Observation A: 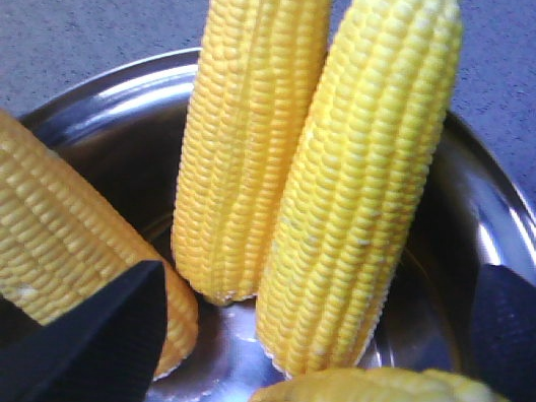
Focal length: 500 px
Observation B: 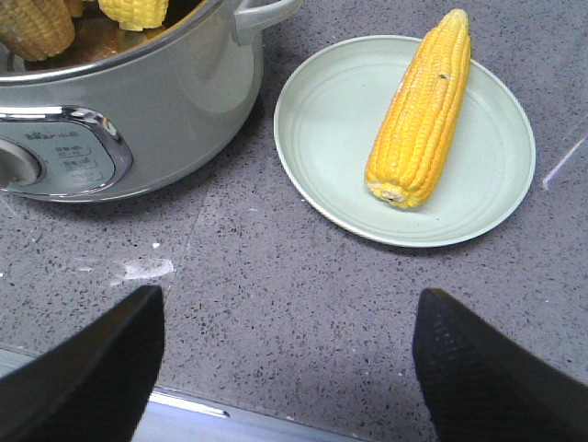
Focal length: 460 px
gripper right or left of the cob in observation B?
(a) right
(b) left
a
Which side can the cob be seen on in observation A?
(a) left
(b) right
b
